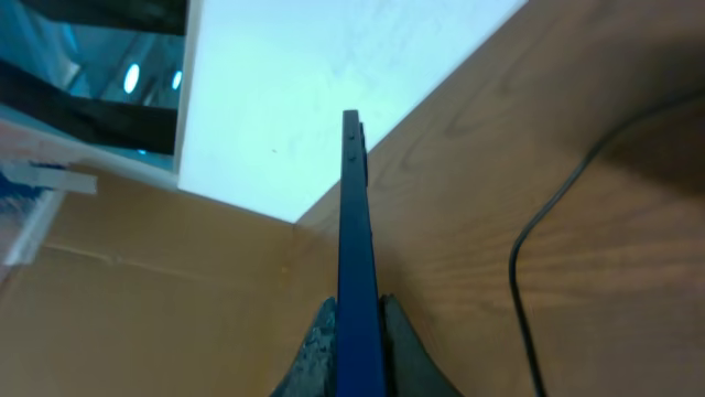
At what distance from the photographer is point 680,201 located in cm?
21.9

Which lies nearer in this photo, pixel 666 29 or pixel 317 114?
pixel 666 29

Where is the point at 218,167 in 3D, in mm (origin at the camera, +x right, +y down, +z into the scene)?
(-310, -71, 847)

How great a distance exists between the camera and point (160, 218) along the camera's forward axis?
901mm

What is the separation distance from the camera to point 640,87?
0.262 metres

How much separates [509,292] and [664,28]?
0.763ft

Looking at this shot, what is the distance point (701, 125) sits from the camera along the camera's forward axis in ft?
0.727

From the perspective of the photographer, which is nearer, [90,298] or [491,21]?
[491,21]

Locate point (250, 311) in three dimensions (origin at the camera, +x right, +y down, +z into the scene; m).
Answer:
(-0.250, 0.291, 0.905)

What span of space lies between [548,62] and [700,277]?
237 millimetres

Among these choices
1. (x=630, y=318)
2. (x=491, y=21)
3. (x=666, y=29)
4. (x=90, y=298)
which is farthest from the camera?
(x=90, y=298)

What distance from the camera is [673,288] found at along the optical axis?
20.8 cm

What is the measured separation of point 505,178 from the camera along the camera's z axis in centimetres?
35.7

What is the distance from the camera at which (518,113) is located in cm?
37.0

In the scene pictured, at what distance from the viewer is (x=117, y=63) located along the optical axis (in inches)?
26.19

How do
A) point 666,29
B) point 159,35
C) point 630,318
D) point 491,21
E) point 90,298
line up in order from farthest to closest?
1. point 90,298
2. point 159,35
3. point 491,21
4. point 666,29
5. point 630,318

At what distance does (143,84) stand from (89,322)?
0.517m

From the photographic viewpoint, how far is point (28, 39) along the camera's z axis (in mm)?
643

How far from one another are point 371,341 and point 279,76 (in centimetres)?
55.5

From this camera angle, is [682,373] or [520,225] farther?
[520,225]

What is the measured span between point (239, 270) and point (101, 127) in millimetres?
481

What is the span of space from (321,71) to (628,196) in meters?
0.426

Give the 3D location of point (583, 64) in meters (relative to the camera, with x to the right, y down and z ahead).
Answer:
(0.208, -0.118, 0.315)
